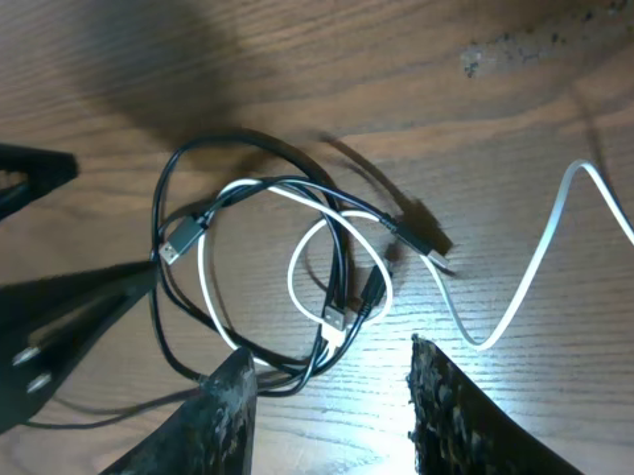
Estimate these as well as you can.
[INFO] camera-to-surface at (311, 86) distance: 25 cm.
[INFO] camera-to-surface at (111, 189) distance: 32 cm.
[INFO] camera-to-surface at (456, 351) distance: 24 cm.
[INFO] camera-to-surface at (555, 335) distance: 22 cm.
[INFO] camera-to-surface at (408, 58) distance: 23 cm.
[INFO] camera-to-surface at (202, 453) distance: 7 cm.
